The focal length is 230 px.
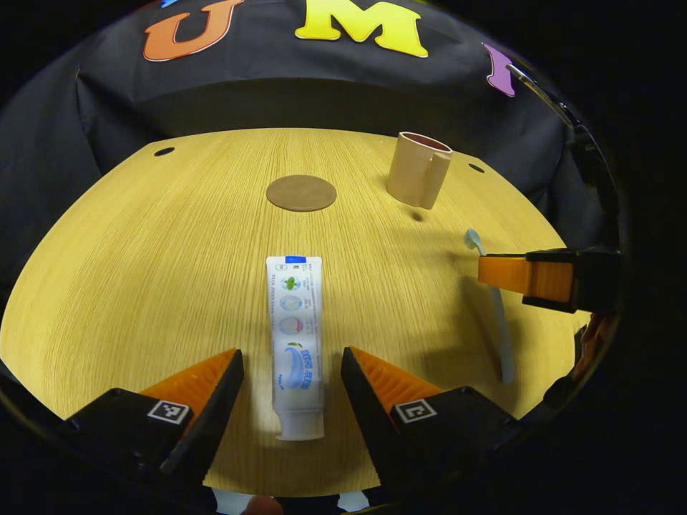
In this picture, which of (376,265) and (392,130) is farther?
(392,130)

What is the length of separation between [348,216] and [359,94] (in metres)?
0.440

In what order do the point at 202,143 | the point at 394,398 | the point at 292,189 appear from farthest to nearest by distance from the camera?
the point at 202,143
the point at 292,189
the point at 394,398

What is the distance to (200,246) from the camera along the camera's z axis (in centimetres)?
17.5

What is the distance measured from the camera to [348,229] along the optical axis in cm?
22.1

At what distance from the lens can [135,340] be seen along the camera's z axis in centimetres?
10.2

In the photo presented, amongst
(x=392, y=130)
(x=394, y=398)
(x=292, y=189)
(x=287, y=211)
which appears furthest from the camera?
(x=392, y=130)

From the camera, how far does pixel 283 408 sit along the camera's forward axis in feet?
0.309

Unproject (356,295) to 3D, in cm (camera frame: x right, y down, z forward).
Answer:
(1.1, 3.3, 17.2)

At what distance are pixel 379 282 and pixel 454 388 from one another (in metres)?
0.118

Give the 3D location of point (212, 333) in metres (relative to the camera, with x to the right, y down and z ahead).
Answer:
(-0.086, 0.060, 0.127)

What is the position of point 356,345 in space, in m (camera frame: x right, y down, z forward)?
(0.011, 0.067, 0.144)

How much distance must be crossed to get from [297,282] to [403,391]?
10.4 cm

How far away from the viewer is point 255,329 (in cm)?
13.7

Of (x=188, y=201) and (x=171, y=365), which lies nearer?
(x=171, y=365)

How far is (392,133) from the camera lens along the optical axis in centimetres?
51.8

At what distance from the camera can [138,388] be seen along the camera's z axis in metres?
0.079

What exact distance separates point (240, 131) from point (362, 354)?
0.556 metres

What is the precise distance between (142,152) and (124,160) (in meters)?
0.052

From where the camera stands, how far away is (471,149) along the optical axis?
0.566m

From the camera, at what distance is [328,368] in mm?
130

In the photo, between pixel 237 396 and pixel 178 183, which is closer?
pixel 237 396

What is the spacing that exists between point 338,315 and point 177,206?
0.742ft
